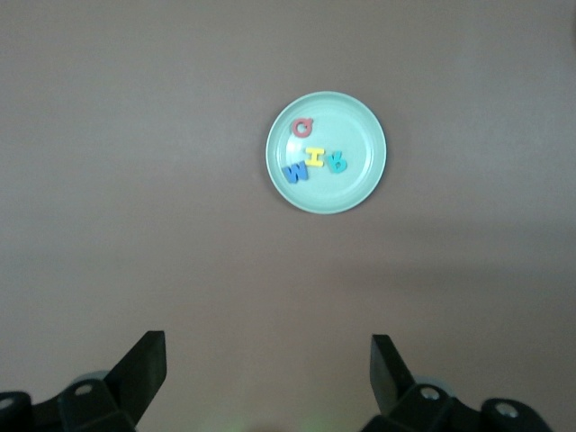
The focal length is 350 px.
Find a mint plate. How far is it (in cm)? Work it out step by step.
Position in the image: (359, 121)
Edges: (326, 91), (326, 213)
Size in pixels = 213 - 91 = 122 px
Physical size: about 20.1 cm
Distance from the camera = focal length * physical size / size in pixels = 350 * 20.1 / 122 = 57.7 cm
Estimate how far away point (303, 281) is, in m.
0.637
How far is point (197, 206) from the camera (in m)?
0.629
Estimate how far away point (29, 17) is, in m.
0.601
